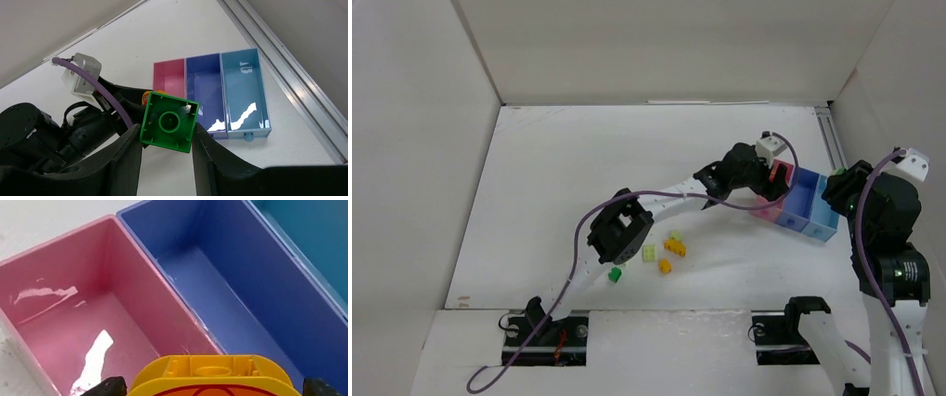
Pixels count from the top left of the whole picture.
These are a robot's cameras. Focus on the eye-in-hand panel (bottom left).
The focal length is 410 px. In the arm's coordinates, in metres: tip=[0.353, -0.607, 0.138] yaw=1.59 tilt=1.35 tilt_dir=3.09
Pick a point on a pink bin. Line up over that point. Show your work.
Pink bin: pixel (64, 309)
Where the gripper would land: (213, 386)
Offset right in the picture ≈ -0.069 m
Offset up in the picture ≈ 0.078 m
Picture right, in the arm's axes = (cos(yaw), sin(yaw)) = (cos(1.59), sin(1.59)) = (-0.019, 1.000)
Picture up, in the arm's axes = (-sin(yaw), cos(yaw)) = (-1.000, -0.019)
Move = offset right * picture right + offset up * picture up = -0.069 * (-0.019, 1.000) + 0.078 * (-1.000, -0.019) = (-0.077, -0.070) m
Goal = tip + move = (0.353, -0.607) + (-0.077, -0.070) = (0.276, -0.677) m
Length of the move = sqrt((-0.077)^2 + (-0.070)^2) = 0.104 m
Lined up to begin with (within 0.02 m)? 0.104 >= 0.02, so no
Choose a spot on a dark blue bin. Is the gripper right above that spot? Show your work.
Dark blue bin: pixel (226, 268)
Where the gripper would land: (213, 386)
Offset right in the picture ≈ 0.033 m
Offset up in the picture ≈ 0.123 m
Picture right, in the arm's axes = (cos(yaw), sin(yaw)) = (cos(1.59), sin(1.59)) = (-0.019, 1.000)
Picture up, in the arm's axes = (-sin(yaw), cos(yaw)) = (-1.000, -0.019)
Move = offset right * picture right + offset up * picture up = 0.033 * (-0.019, 1.000) + 0.123 * (-1.000, -0.019) = (-0.124, 0.031) m
Goal = tip + move = (0.353, -0.607) + (-0.124, 0.031) = (0.229, -0.576) m
Length of the move = sqrt((-0.124)^2 + 0.031^2) = 0.128 m
Lined up (within 0.02 m)? 0.128 >= 0.02, so no
